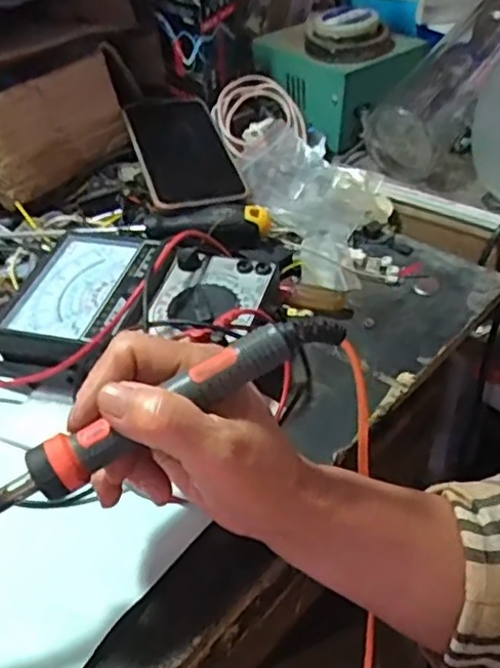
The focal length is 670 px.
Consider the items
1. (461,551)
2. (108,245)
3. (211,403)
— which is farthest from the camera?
(108,245)

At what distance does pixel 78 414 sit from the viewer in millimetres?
285

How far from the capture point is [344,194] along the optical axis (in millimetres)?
574

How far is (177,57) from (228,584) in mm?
462

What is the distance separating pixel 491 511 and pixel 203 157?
44.8 centimetres

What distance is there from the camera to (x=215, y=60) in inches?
24.16

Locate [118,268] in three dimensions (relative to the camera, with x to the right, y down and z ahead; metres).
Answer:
(-0.090, -0.043, 0.463)

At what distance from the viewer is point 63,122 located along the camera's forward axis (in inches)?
22.69

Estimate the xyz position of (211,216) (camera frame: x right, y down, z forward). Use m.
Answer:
(-0.030, -0.089, 0.525)

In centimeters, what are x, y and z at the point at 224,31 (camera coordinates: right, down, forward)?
(-2.2, -25.8, 60.5)

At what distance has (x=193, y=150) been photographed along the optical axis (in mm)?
664

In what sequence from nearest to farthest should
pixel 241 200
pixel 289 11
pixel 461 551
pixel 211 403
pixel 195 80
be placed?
1. pixel 211 403
2. pixel 461 551
3. pixel 241 200
4. pixel 195 80
5. pixel 289 11

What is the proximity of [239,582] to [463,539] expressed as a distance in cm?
11.9

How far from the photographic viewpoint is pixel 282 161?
0.60 metres

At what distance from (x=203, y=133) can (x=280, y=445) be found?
1.406 feet

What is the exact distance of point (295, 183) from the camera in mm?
590

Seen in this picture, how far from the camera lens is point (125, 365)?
291 millimetres

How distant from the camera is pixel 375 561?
0.33m

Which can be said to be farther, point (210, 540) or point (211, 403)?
point (210, 540)

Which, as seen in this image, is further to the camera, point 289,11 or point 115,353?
point 289,11

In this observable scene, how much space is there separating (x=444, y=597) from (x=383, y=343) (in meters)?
0.19

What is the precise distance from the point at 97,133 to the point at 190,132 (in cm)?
9.3

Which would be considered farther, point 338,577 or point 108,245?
point 108,245
